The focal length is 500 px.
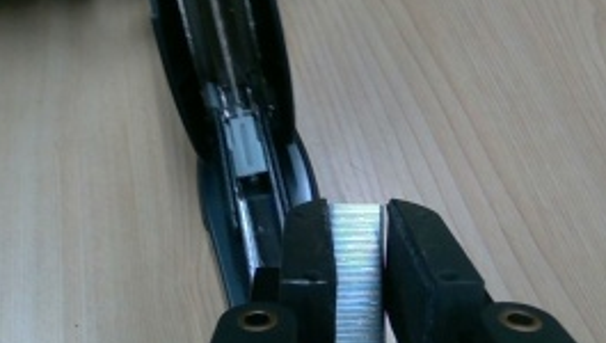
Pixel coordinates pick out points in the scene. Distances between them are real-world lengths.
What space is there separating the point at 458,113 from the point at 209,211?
13.5 centimetres

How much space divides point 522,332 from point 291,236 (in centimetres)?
4.1

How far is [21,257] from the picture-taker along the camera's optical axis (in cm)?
22.6

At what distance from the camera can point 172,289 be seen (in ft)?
0.703

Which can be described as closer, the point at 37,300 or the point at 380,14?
the point at 37,300

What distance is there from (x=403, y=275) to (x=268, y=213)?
102 mm

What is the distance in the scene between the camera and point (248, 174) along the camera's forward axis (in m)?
0.193

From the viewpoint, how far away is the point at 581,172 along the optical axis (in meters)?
0.232

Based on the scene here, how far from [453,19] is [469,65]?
0.118 feet

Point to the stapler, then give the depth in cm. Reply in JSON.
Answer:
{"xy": [225, 74], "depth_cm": 20.5}

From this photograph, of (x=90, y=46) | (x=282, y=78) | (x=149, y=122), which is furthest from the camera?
(x=90, y=46)

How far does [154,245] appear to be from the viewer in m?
0.226

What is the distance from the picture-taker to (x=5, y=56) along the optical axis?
29.8cm

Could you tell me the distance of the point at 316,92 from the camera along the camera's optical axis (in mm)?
270

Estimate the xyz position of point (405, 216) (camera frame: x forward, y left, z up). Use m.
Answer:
(0.094, -0.020, -0.009)

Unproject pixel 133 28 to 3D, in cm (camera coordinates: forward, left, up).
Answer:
(30.5, 10.1, 8.5)

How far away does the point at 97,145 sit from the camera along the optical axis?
0.851ft

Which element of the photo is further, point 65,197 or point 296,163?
point 65,197
